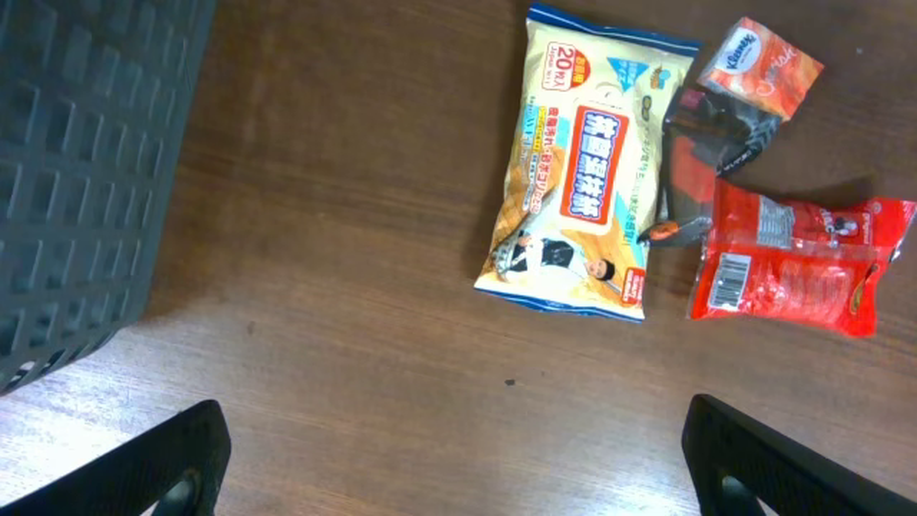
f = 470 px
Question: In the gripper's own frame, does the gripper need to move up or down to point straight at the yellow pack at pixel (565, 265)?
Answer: down

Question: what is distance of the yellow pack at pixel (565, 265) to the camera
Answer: 13.7 inches

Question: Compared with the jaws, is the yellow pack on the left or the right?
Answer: right

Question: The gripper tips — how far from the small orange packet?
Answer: 15.6 inches

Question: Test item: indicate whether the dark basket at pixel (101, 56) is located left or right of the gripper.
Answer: left

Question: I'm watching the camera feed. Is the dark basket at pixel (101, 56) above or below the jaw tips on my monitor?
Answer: above

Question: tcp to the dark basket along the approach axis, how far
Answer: 7.9 inches

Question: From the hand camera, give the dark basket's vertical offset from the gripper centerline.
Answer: 2.4 inches up

